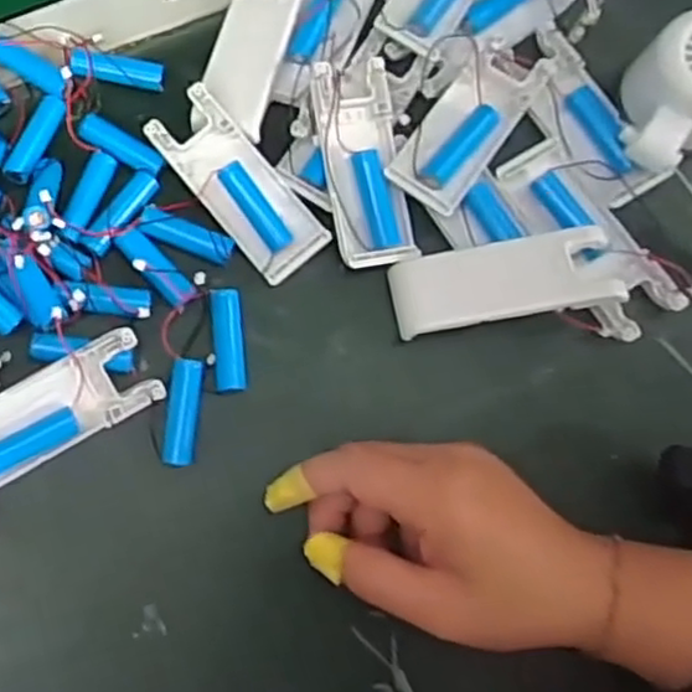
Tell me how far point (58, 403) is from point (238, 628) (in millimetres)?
134

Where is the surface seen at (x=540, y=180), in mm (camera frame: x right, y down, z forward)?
(97, -87, 432)

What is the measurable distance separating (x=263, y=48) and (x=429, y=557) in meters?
0.264

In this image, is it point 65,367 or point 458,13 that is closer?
point 65,367

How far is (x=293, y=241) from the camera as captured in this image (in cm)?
41.0

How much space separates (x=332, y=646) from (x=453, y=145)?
248mm

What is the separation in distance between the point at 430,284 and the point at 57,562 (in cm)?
22.6

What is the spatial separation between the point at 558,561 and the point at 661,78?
236mm

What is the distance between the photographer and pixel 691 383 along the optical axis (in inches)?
17.23

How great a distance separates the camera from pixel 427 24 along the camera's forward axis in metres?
0.427

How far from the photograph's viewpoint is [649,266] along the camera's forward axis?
17.23 inches

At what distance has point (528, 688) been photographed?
0.400m

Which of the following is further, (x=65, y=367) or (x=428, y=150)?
(x=428, y=150)

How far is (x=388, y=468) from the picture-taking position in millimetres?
350

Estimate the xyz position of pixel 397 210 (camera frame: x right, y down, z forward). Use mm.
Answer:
(25, -71, 421)

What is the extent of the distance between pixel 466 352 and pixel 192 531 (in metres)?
0.160

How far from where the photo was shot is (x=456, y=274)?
1.360ft

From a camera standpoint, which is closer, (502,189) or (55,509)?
(55,509)

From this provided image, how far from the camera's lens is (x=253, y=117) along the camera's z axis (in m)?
0.412

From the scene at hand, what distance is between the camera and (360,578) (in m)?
0.359

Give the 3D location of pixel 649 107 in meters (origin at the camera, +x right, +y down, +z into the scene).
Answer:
(0.149, -0.122, 0.425)
